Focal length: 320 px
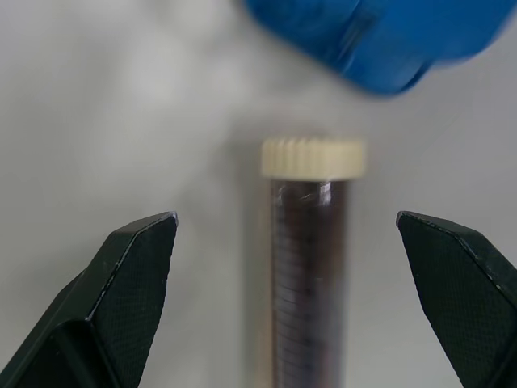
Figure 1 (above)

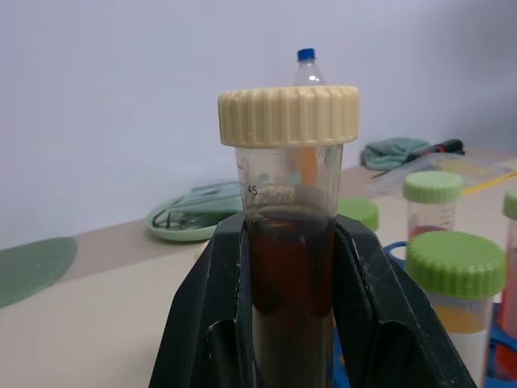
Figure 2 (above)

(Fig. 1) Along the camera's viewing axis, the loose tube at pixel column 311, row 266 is 0.116 meters out.
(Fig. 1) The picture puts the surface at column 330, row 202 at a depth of 0.113 meters.
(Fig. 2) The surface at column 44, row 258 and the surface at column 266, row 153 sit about 0.523 meters from each other.
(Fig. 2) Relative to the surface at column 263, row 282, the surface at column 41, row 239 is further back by 0.452 meters.
